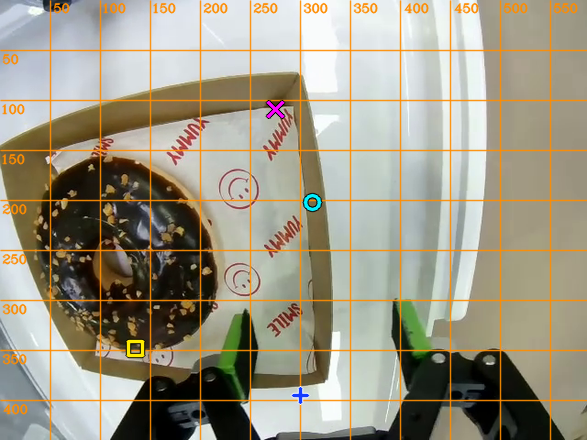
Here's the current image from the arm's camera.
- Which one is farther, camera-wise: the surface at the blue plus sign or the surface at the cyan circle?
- the surface at the blue plus sign
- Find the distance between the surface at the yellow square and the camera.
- roughly 5 in
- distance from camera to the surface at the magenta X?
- roughly 5 in
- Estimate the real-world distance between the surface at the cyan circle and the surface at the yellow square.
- roughly 4 in
